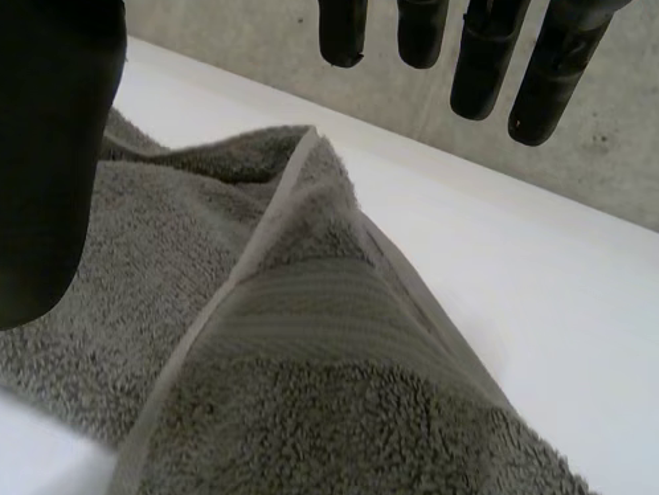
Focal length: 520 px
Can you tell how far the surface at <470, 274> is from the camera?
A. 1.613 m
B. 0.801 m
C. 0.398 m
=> C
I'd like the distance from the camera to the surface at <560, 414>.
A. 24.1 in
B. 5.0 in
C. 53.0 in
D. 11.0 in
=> D
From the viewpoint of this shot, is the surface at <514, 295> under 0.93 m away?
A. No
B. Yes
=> B
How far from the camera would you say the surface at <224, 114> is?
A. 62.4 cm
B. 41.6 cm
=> A
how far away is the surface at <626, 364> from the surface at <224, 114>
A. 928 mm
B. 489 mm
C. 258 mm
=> B
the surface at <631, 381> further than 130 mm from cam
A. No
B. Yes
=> B
